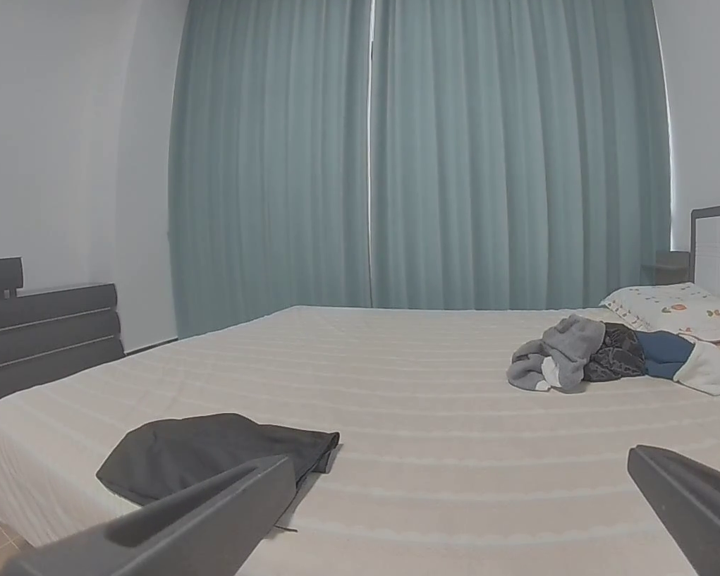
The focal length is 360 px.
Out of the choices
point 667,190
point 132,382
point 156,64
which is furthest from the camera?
point 156,64

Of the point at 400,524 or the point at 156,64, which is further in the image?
the point at 156,64

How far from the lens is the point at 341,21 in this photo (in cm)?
202.8

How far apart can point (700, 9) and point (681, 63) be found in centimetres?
31.4

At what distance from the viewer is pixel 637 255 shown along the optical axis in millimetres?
1586

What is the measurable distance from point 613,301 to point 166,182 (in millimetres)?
3001

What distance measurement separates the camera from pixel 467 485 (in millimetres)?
419

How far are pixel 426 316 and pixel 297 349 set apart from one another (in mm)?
664

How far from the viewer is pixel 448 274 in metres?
1.96

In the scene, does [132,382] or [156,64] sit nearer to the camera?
[132,382]

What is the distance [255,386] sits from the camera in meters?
0.81

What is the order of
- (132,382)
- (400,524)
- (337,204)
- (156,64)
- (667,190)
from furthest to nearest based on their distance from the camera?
1. (156,64)
2. (337,204)
3. (667,190)
4. (132,382)
5. (400,524)

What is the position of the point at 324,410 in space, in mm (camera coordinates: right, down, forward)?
(-72, 228, 682)

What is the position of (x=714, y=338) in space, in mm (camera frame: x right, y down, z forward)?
(971, 156, 714)

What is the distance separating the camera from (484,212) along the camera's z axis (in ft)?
6.04

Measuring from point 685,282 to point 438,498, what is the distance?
5.502 feet

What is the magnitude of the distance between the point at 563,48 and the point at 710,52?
0.81 metres

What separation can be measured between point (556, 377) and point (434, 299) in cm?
135.7

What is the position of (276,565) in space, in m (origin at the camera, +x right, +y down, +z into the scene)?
(-0.099, 0.281, 0.331)

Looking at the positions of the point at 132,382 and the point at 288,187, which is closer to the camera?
the point at 132,382

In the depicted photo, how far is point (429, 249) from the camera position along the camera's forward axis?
1.98 metres

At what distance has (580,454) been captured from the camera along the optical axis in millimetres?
427

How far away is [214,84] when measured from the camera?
2455 mm
